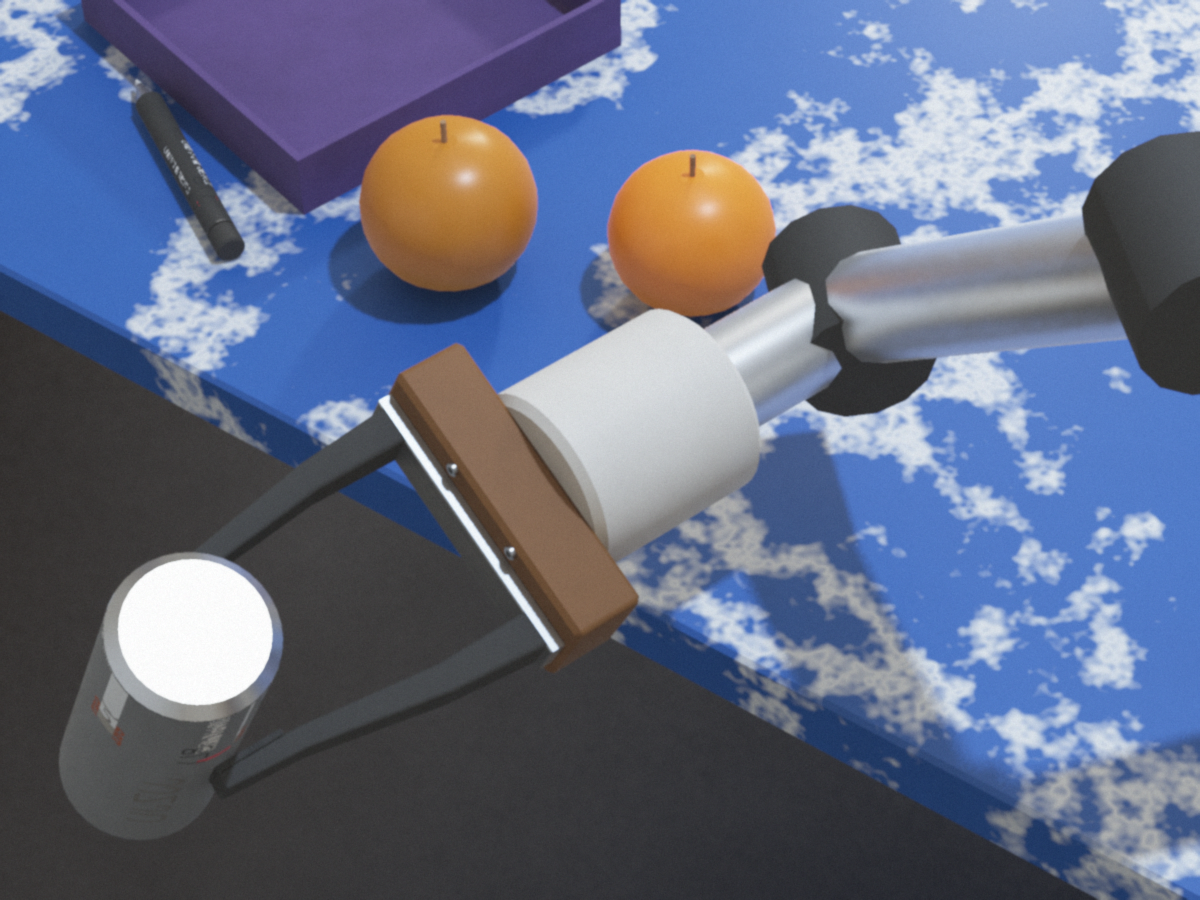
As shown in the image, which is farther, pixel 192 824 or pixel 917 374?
pixel 192 824

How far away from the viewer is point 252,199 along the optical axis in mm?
1191

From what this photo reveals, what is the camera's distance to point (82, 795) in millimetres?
906

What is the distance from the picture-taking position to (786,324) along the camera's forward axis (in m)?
0.975

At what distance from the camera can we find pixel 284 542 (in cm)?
203.1

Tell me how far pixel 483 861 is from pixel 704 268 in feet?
2.706

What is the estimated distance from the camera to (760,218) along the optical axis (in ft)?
3.632

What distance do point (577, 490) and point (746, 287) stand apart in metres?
0.219

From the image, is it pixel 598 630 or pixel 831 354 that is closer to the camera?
pixel 598 630

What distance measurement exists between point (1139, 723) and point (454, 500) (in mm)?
263

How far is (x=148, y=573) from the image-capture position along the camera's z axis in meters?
0.823

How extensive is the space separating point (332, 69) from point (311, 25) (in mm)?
33

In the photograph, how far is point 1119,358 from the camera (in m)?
1.120

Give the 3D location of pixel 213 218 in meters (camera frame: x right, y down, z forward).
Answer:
(-0.161, -0.097, 1.165)

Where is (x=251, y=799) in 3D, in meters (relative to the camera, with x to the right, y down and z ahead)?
(-0.234, 0.235, 1.875)

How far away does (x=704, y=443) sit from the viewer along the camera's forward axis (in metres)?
0.938

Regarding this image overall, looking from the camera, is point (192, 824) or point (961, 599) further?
point (192, 824)
